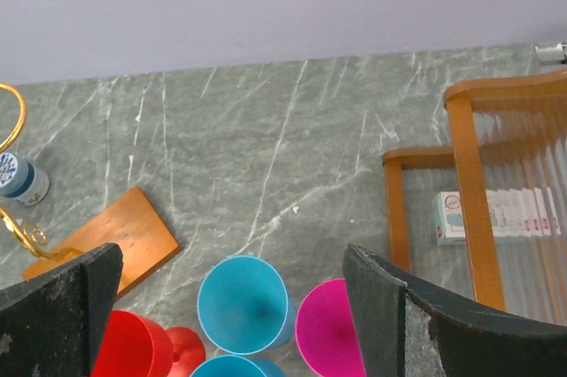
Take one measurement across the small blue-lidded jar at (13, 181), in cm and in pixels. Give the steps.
Physical size ≈ 6.1 cm
Edges: (5, 196), (26, 160)
Size in pixels = √((26 - 5)² + (196 - 160)²) = 42 px
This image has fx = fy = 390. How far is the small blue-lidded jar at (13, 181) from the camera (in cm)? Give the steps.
Distance = focal length × physical size / size in pixels = 390 × 6.1 / 42 = 56.6 cm
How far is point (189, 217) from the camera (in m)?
0.555
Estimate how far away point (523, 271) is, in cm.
41.2
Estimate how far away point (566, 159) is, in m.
0.410
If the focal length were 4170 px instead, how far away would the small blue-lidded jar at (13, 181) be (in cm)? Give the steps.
Distance = focal length × physical size / size in pixels = 4170 × 6.1 / 42 = 605.6 cm
